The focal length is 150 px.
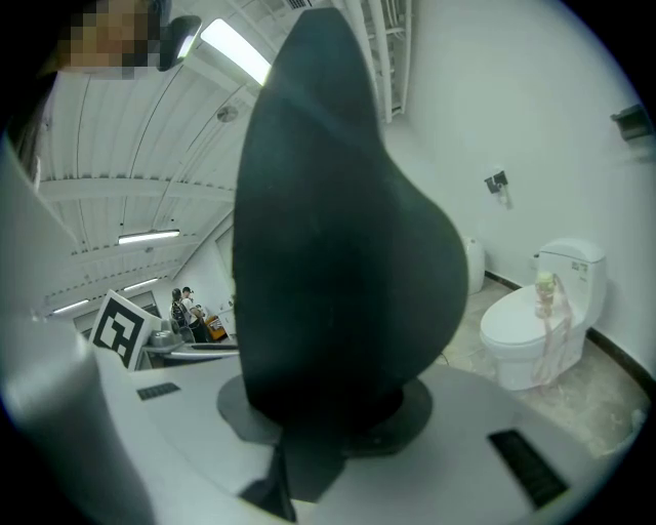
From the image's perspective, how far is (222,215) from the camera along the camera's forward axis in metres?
2.90

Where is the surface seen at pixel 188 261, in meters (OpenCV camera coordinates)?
(-4.418, -0.083, 3.848)

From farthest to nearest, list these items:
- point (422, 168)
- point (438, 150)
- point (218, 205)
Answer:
point (218, 205), point (422, 168), point (438, 150)

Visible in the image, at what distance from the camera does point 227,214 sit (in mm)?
2871

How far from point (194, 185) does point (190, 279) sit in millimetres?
3586

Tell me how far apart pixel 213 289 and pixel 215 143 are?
3548 millimetres

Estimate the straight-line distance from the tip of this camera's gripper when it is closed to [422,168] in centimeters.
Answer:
246.9

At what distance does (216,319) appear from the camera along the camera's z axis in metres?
3.41

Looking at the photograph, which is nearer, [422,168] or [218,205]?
[422,168]

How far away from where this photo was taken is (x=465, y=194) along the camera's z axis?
1292mm

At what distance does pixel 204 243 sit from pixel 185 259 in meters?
1.09

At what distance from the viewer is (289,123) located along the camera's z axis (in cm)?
4.9

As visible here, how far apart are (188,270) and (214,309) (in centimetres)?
167.5

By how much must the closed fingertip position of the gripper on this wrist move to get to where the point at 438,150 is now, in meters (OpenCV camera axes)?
(1.306, -1.421, 1.263)

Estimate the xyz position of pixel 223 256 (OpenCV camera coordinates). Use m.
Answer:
(-2.647, -0.195, 3.447)

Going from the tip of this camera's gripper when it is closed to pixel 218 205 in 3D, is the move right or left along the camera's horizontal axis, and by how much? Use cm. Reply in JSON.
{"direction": "left", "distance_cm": 225.3}

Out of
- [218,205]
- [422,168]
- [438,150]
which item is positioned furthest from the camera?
[218,205]

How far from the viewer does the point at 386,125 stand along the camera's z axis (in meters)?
1.76

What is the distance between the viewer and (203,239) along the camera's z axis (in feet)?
10.66

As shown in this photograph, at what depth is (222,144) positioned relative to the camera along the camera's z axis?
146.1cm

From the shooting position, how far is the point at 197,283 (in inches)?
149.94

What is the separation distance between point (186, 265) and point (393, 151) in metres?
6.10

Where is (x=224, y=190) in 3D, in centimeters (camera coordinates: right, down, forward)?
(-190.3, -135.8, 234.9)

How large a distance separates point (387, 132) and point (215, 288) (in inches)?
196.02

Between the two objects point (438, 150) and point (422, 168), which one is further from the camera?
point (422, 168)
